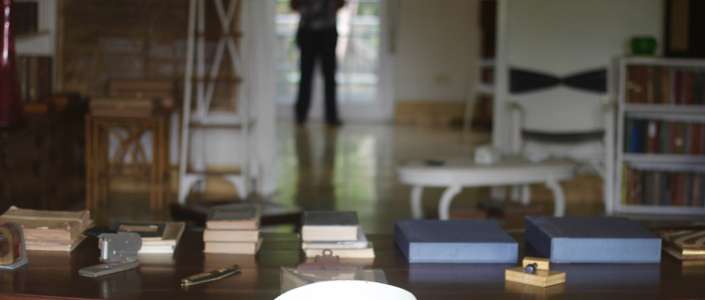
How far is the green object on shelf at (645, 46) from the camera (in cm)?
466.4
